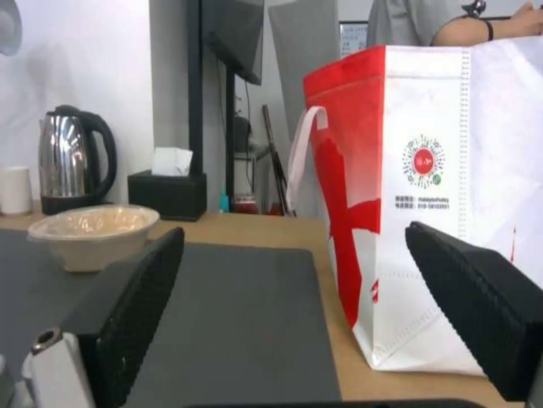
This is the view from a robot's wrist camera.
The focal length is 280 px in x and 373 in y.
**Question:** From where this photo was taken, how far away is the red-and-white takeout bag at (430,199) in metres?
**Answer:** ~0.313 m

**Question:** please estimate depth for the spot at (397,112)
Measure in metres.
**Answer:** ~0.312 m

**Question:** Straight-line distance, the spot at (123,292) to the red-and-white takeout bag at (430,199) in metres?
**Answer:** ~0.326 m

